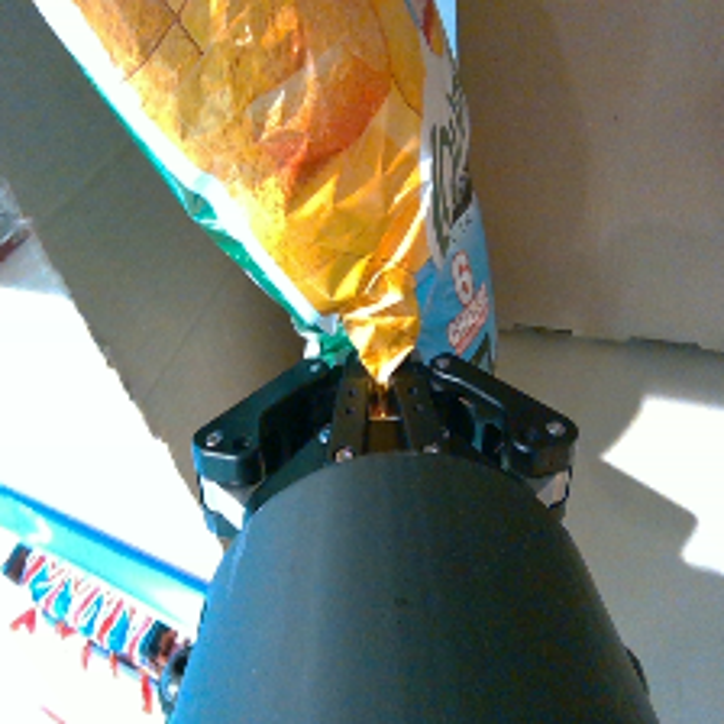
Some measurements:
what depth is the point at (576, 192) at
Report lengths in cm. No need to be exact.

28 cm

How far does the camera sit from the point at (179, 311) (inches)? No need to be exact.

8 in

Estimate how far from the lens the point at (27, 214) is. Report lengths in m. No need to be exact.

0.15 m

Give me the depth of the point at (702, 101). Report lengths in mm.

230 mm

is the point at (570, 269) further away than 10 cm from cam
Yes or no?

yes

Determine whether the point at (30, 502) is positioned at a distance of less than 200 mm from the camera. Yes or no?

no

